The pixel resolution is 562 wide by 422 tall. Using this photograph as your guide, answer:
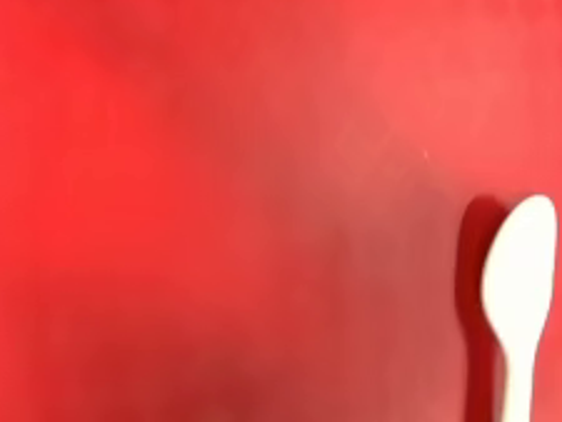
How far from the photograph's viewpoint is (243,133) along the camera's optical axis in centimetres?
22.7

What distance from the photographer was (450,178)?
0.265 metres

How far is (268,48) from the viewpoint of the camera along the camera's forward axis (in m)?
0.229

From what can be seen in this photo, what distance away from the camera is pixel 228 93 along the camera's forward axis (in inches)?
8.81

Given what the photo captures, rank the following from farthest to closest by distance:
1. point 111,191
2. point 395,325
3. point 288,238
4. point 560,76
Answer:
point 560,76
point 395,325
point 288,238
point 111,191

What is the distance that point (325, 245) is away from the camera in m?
0.243

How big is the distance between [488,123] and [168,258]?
0.393 ft

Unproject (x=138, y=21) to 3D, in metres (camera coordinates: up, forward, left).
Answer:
(0.048, 0.211, 0.036)

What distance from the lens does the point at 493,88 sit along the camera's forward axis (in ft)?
0.888

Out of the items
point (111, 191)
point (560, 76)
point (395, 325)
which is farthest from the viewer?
point (560, 76)

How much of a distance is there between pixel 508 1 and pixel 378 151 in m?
0.073

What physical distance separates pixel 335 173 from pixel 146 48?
2.64 inches

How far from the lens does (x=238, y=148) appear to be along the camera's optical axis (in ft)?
0.744

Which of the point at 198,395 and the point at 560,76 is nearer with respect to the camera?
the point at 198,395

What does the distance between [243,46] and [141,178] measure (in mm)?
46

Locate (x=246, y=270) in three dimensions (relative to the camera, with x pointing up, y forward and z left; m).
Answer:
(-0.017, 0.231, 0.010)

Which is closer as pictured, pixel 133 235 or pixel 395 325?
pixel 133 235

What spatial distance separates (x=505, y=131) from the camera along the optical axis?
0.275 meters

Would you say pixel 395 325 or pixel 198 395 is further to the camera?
pixel 395 325

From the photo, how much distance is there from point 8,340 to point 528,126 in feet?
0.599

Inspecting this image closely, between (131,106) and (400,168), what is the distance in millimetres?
88

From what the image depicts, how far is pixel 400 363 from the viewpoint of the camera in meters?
0.261

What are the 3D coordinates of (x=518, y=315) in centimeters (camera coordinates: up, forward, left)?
(-3.6, 27.2, -8.1)
